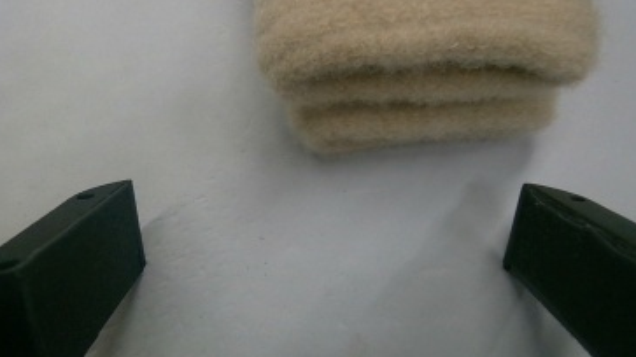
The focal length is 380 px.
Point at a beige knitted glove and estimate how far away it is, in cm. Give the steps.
Pixel: (396, 70)
Edges: (267, 74), (584, 74)
Apparent size = 584 - 267 = 317 px
Real size ≈ 7.0 cm
Depth = focal length · real size / apparent size = 380 · 7.0 / 317 = 8.4 cm
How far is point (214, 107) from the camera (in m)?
0.116
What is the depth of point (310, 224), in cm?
10.1
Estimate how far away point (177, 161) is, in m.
0.108
